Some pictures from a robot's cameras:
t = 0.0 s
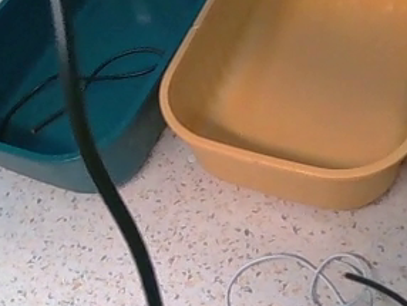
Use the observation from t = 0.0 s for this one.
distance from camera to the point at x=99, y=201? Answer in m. 0.399
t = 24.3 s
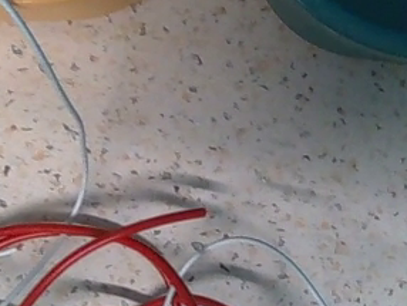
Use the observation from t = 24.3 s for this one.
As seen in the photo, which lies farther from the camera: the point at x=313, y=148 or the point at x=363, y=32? point at x=313, y=148
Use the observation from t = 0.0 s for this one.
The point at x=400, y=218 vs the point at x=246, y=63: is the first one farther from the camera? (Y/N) N
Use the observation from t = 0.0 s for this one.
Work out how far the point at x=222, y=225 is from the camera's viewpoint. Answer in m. 0.370
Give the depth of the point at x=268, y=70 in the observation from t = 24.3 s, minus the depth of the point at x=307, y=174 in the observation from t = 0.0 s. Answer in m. -0.109
